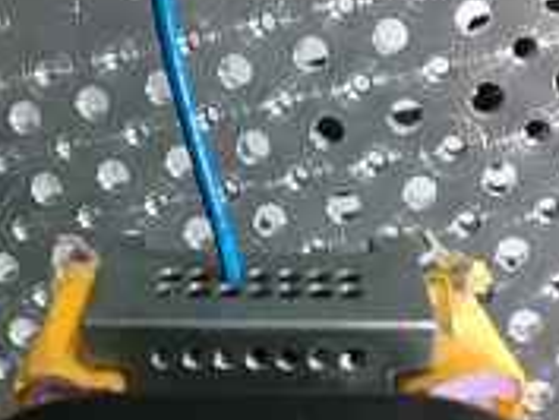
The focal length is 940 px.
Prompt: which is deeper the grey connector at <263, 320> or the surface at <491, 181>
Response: The surface at <491, 181>.

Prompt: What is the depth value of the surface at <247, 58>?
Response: ~24.3 cm.

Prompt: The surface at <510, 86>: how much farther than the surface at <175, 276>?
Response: ~11.2 cm.

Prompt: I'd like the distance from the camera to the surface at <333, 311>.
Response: ~11.3 cm.

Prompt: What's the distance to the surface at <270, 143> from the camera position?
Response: ~24.8 cm.

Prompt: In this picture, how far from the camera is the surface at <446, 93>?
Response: ~23.7 cm.

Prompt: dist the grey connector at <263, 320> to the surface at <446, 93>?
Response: ~13.9 cm.

